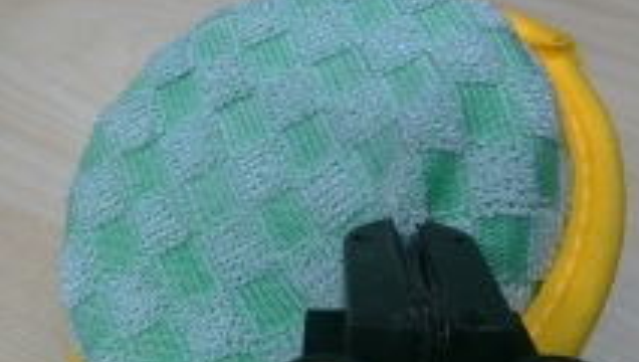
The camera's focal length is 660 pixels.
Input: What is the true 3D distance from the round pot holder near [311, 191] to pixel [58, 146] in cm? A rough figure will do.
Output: around 12 centimetres
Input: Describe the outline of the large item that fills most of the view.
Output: It has a rounded, roughly circular outline.
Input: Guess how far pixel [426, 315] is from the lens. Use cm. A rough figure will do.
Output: around 8 centimetres
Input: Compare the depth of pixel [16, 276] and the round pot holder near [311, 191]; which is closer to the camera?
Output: the round pot holder near [311, 191]
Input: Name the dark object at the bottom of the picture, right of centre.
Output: Black gripper jaws
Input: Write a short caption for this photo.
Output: Gripper over a green checked pad with yellow trim
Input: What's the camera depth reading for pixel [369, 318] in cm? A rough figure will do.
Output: around 8 centimetres
